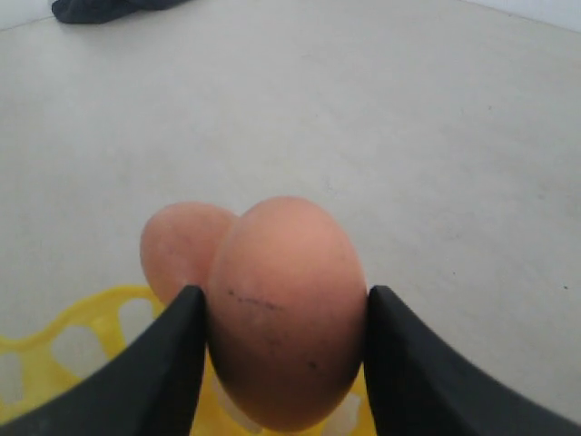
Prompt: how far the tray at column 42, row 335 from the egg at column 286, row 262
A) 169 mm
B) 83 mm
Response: A) 169 mm

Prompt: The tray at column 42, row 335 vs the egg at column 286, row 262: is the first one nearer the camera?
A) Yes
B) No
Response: B) No

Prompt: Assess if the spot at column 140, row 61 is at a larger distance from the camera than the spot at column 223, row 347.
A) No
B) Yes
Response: B) Yes

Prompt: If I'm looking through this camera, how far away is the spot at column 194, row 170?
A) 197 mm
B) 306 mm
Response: B) 306 mm

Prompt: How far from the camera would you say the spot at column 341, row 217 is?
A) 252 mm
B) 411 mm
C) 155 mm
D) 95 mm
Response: A) 252 mm

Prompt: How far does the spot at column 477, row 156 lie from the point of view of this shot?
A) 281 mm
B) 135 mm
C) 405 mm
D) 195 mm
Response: A) 281 mm

